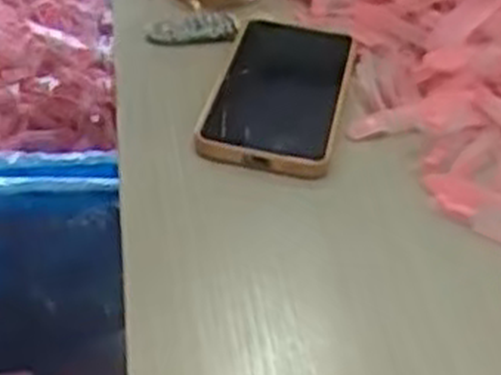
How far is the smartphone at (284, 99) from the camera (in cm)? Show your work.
Edges: (291, 23), (257, 169)
True span parallel to the image plane ≈ 9.2 cm
Span in pixels = √((291 - 257)² + (169 - 23)²) = 150 px
Focal length ≈ 960 px
Depth = focal length × true span / span in pixels = 960 × 9.2 / 150 = 58.9 cm
